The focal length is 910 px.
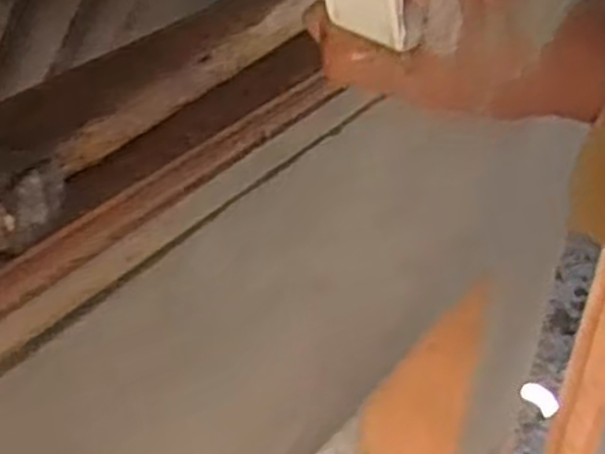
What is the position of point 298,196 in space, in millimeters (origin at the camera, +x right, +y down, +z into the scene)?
(-2, -14, 429)

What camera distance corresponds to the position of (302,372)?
0.529 m

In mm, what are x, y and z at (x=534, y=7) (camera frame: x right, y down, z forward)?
(71, -68, 276)

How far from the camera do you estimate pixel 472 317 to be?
0.812 meters

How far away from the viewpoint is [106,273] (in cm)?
32.7

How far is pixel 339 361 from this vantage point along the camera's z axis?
22.57 inches

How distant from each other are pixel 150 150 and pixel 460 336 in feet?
1.813

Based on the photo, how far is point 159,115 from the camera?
0.356m

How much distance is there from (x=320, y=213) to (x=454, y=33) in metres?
0.194

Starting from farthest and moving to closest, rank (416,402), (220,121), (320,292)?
1. (416,402)
2. (320,292)
3. (220,121)

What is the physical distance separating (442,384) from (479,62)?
646 mm

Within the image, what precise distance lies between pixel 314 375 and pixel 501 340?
47.8cm

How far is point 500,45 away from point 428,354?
2.136 ft

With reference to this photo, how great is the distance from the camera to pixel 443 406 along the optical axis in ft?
2.954

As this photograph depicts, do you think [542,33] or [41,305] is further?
[41,305]

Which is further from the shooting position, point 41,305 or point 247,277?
point 247,277

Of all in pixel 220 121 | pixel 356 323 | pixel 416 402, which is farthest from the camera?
pixel 416 402

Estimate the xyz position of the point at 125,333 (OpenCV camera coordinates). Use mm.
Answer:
(-68, 41, 350)

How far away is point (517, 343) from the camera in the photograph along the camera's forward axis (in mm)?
1004

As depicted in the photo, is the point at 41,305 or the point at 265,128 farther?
the point at 265,128

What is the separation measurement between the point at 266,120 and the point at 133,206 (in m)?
0.078

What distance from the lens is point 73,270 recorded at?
12.43 inches

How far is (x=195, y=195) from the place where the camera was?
363mm
